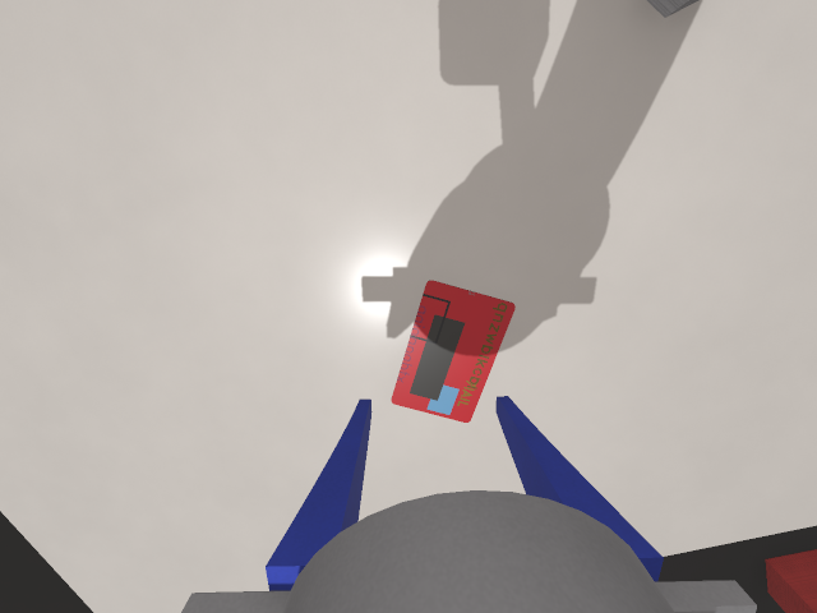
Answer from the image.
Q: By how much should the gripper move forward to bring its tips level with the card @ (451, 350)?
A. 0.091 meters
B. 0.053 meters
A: B
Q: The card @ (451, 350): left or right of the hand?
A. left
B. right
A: B
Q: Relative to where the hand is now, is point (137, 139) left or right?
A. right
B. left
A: B
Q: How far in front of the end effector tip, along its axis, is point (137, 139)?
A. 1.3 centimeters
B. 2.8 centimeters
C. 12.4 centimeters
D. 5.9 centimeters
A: D
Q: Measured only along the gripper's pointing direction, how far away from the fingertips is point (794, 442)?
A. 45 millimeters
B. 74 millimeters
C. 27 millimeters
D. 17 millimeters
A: A
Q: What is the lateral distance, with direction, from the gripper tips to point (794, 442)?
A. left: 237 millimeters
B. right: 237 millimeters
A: B
